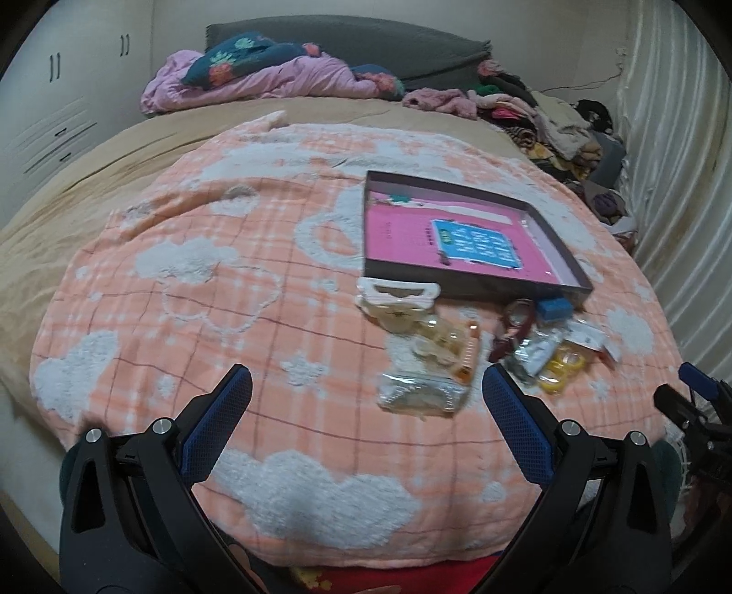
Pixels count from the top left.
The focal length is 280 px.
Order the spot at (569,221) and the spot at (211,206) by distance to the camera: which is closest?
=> The spot at (211,206).
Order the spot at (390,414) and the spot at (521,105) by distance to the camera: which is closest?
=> The spot at (390,414).
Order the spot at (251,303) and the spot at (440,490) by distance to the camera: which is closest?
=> The spot at (440,490).
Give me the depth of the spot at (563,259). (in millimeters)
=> 345 mm.
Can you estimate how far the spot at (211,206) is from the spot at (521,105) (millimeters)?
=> 1801 mm.
